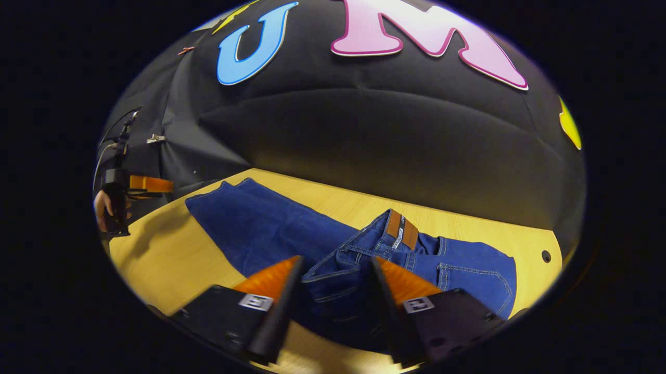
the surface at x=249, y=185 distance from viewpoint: 0.442 m
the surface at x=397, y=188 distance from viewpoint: 0.347 m
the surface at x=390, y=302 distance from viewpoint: 0.066 m
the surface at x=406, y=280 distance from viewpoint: 0.090 m
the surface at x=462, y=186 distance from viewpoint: 0.258 m
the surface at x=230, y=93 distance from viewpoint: 0.369 m
